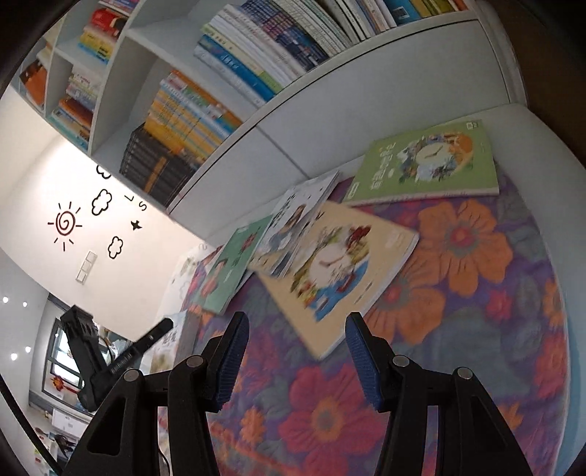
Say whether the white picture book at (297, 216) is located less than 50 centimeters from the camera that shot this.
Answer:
Yes
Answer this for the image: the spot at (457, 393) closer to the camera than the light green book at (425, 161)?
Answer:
Yes
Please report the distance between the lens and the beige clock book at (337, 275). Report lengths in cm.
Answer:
26.1 centimeters
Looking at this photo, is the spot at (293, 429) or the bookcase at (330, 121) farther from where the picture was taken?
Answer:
The bookcase at (330, 121)
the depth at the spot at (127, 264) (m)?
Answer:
1.392 meters
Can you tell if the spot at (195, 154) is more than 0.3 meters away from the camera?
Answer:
Yes
